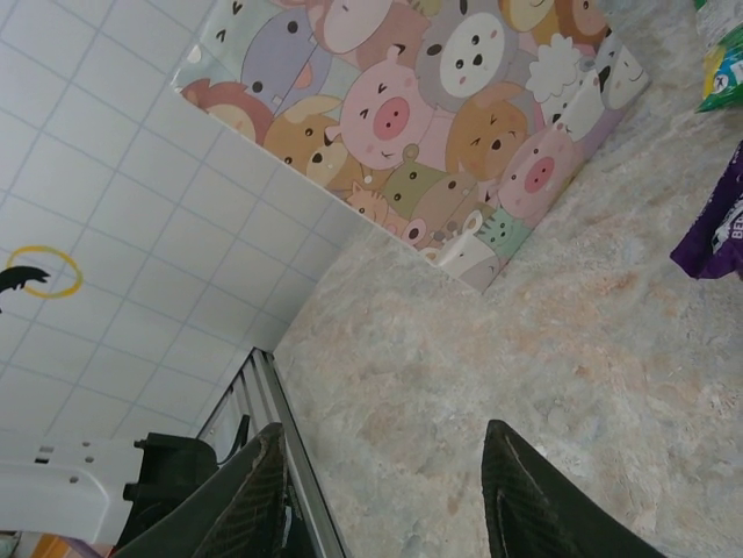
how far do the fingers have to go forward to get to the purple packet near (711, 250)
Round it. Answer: around 14 cm
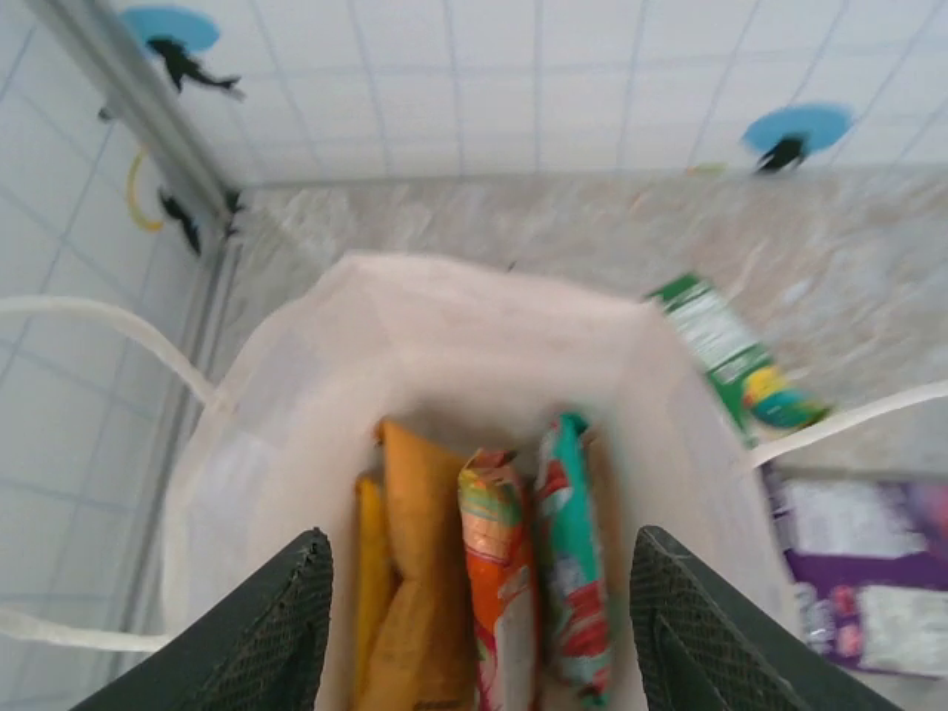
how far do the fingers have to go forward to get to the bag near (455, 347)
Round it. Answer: around 17 cm
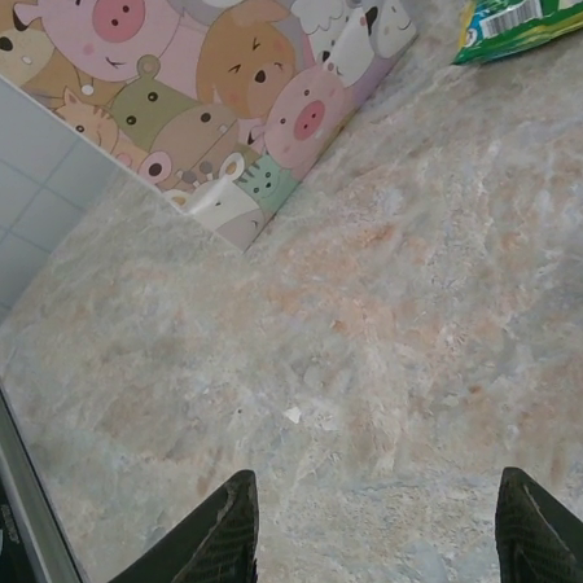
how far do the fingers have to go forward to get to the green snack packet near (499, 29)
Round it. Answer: around 27 cm
